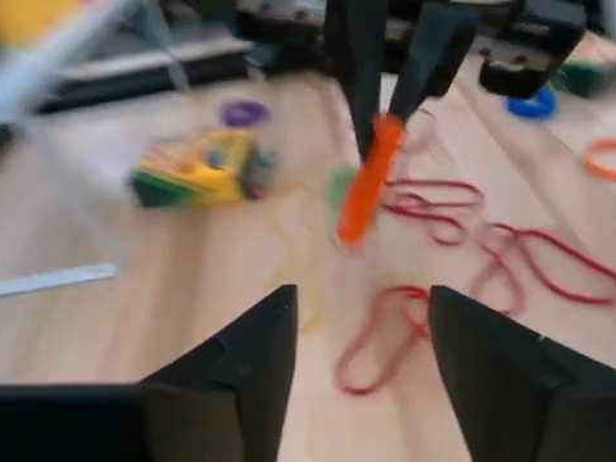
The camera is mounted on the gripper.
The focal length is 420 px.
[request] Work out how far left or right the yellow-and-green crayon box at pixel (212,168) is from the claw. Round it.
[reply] 4 in to the left.
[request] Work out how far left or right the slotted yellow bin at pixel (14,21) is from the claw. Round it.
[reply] 9 in to the left.
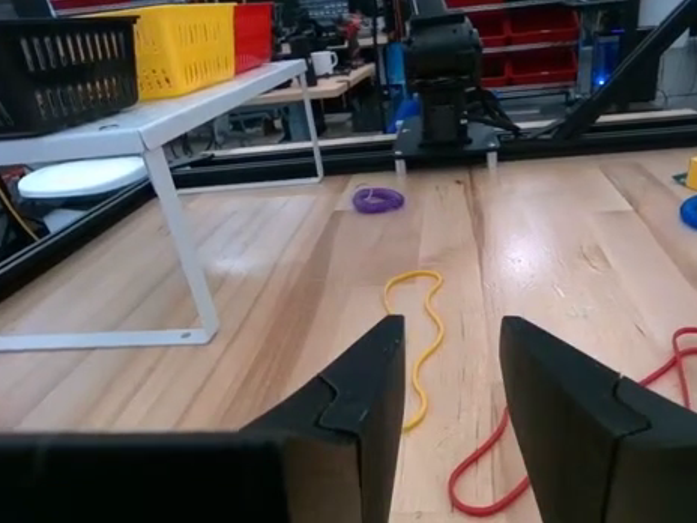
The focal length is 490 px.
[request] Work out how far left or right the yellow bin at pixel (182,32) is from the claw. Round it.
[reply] 7 in to the left.
